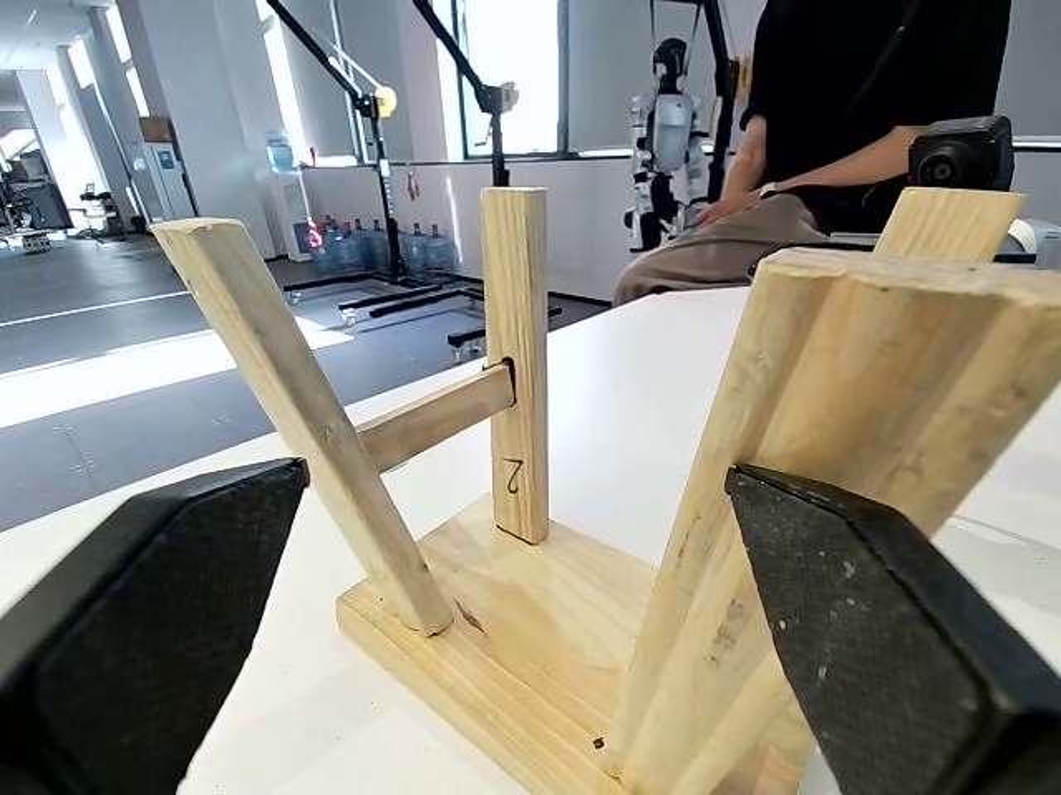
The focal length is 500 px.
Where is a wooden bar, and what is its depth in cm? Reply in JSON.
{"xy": [410, 429], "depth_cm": 21.3}
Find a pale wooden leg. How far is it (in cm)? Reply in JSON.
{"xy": [882, 390], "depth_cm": 7.8}
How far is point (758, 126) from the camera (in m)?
1.06
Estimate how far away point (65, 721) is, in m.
0.05
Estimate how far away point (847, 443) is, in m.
0.08
